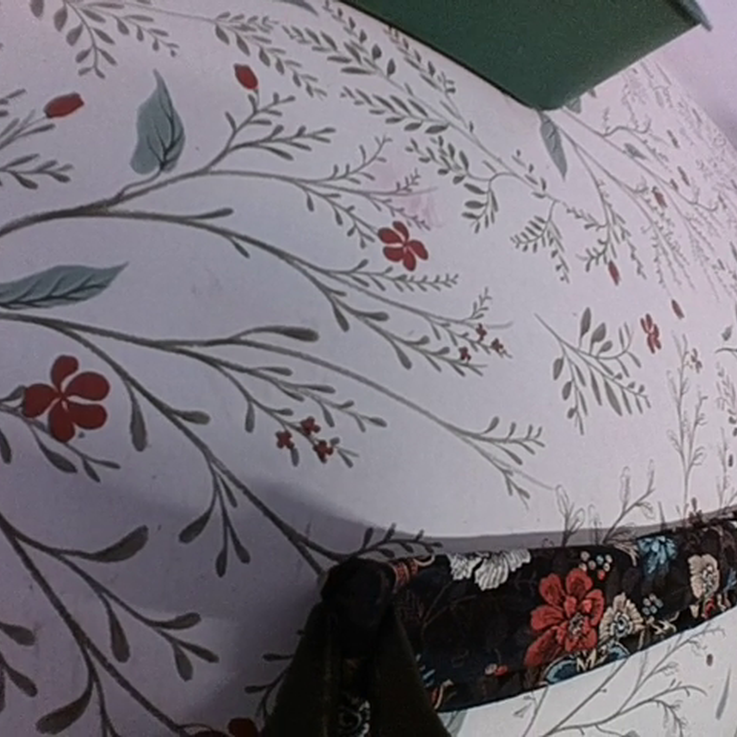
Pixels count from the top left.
gap between jaw tips and the green tray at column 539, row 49 (cm)? Roughly is fine. Spell it out.
Nineteen centimetres.
